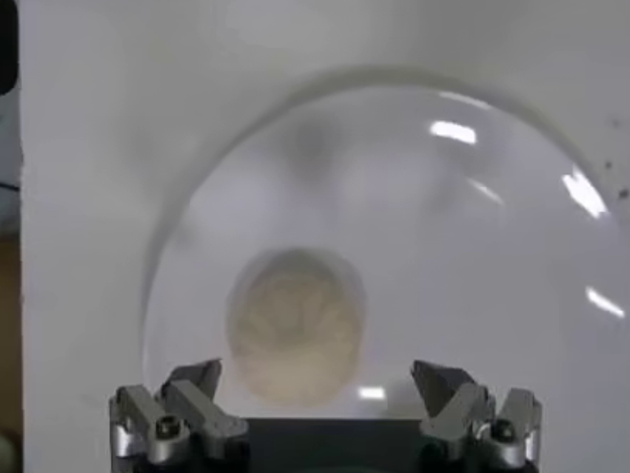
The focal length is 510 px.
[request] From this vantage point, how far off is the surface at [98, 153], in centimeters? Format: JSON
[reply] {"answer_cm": 32.7}
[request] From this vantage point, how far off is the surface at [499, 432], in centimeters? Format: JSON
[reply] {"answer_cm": 15.5}
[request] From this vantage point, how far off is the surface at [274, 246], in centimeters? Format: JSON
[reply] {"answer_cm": 32.4}
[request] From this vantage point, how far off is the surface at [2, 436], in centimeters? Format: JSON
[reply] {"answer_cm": 100.4}
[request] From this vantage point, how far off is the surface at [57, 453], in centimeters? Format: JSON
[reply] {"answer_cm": 30.9}
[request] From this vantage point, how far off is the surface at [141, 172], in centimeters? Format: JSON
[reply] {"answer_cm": 32.9}
